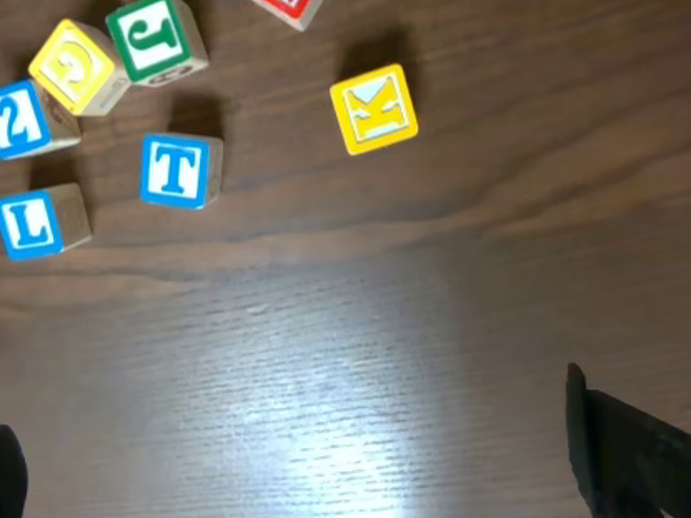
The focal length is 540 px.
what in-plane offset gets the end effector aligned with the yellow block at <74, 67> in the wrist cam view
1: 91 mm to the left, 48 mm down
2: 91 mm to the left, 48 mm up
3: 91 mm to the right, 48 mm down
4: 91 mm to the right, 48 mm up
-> 2
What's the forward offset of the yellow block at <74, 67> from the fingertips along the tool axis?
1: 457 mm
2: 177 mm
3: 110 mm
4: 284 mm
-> 2
